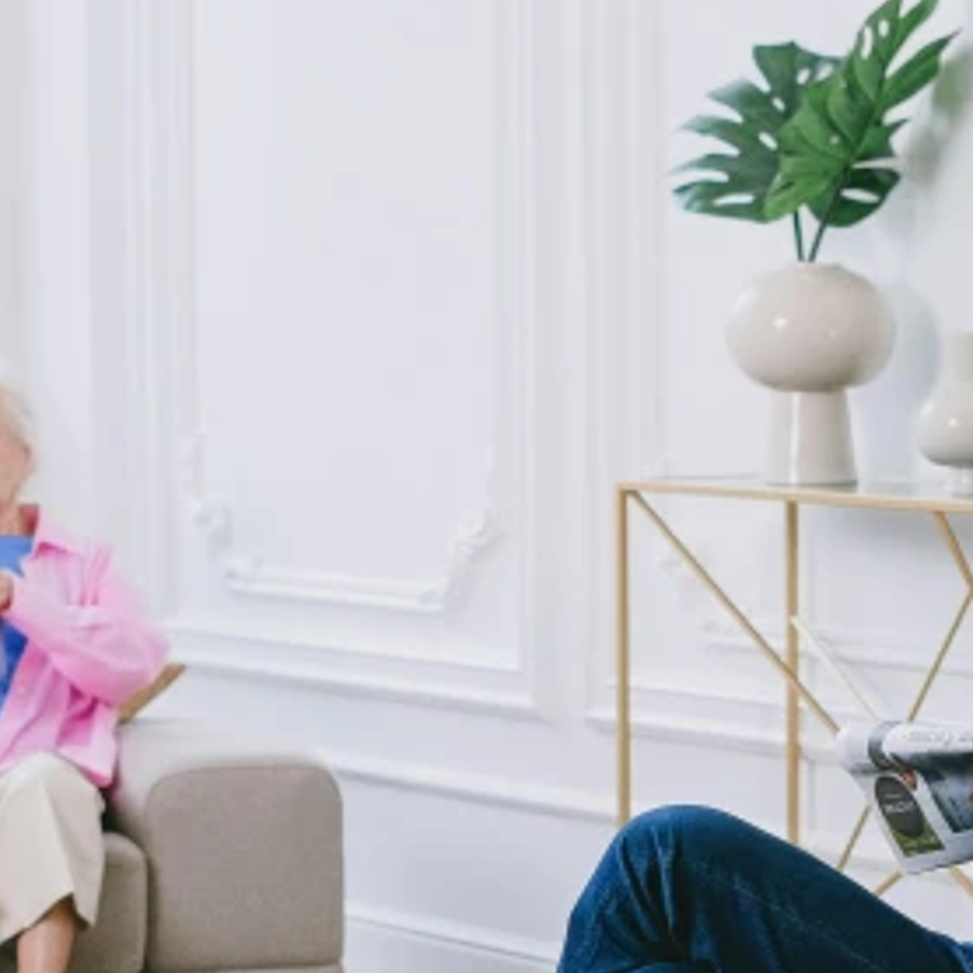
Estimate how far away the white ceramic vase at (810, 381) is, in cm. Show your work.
Endpoints: (810, 262), (810, 486)
Physical size ≈ 31.2 cm
Size in the image = 486 − 262 = 224 px
Focal length ≈ 3320 px
Depth = focal length × physical size / size in the image = 3320 × 31.2 / 224 = 462.4 cm
